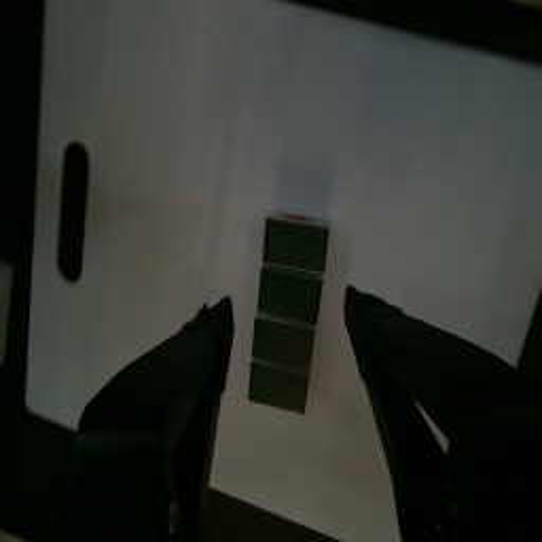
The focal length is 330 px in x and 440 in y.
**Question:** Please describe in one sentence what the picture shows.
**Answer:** In dim lighting, two dark gripper fingers extend over a pale board with a slot near one edge, on which four dark blocks are arranged in a row.

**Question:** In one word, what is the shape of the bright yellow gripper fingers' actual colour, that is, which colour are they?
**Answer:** Black

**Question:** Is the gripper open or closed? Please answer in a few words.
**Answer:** The gripper is open.

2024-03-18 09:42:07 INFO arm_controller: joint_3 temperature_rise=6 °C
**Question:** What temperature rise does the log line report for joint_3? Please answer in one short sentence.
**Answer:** The reported temperature rise is 6 °C.

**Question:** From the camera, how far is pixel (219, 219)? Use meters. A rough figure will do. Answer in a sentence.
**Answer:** In camera coordinates, pixel (219, 219) has a depth of 0.22 metres.

